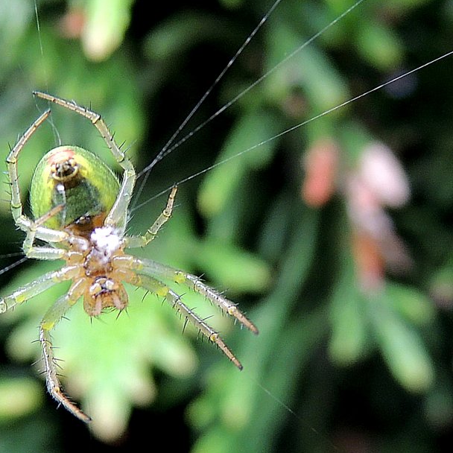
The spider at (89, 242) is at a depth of 0.058 meters.
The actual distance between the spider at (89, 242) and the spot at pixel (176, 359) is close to 0.009 meters.
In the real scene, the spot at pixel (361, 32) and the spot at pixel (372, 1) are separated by 0.002 meters, point to point.
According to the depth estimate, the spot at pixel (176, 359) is 0.062 meters from the camera.
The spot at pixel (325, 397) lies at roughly 0.074 meters from the camera.
